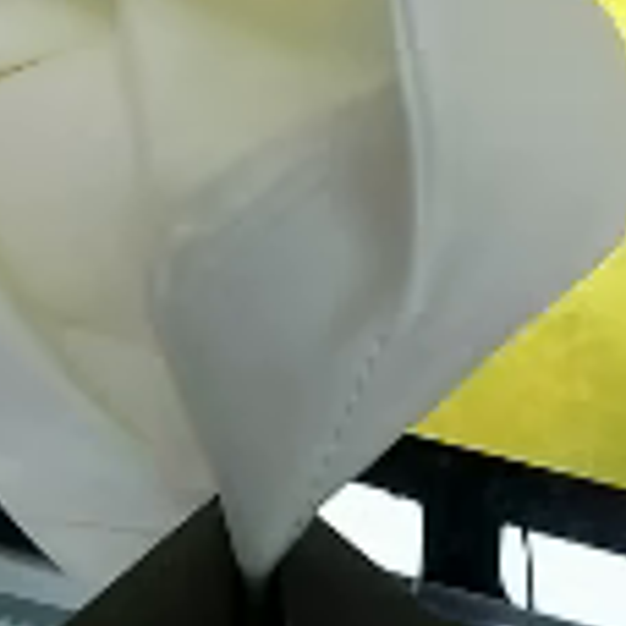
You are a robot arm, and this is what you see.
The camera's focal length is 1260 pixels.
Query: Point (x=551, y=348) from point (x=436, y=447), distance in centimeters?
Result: ~4 cm
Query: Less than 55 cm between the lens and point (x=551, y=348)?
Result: yes
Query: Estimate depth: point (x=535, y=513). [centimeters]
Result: ~33 cm
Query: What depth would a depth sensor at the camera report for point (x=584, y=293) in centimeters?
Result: ~31 cm
